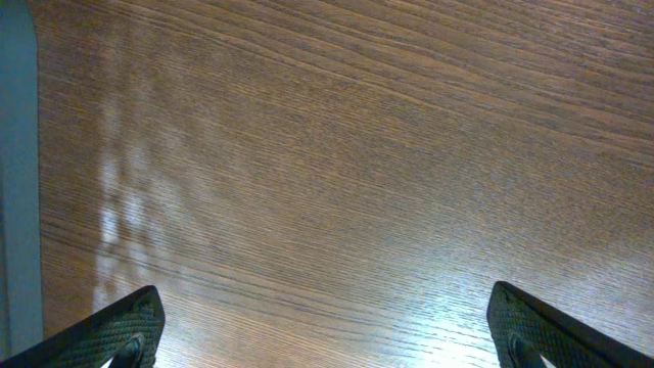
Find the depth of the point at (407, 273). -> 21 cm.
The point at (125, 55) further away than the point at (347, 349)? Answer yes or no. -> No.
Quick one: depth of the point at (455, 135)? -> 18 cm.
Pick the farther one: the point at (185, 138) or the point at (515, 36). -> The point at (185, 138).
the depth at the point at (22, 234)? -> 22 cm.
